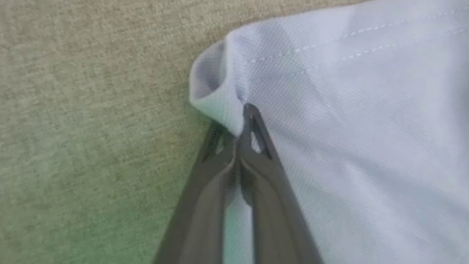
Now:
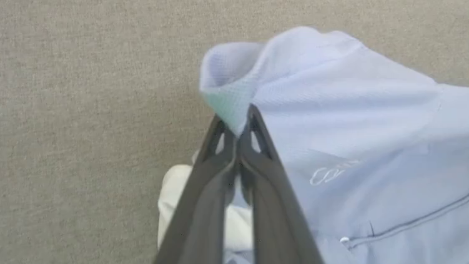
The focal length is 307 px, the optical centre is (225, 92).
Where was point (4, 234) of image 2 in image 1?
out of view
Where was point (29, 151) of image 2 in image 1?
out of view
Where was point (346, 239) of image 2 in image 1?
out of view
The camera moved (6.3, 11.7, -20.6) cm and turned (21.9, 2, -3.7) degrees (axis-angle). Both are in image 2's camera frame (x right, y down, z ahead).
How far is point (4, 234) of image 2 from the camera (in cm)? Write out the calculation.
Match in image 1: out of view, so can't triangulate
Estimated depth: about 19.8 cm
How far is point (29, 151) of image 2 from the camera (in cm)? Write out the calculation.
Match in image 1: out of view, so can't triangulate
Estimated depth: about 21.4 cm
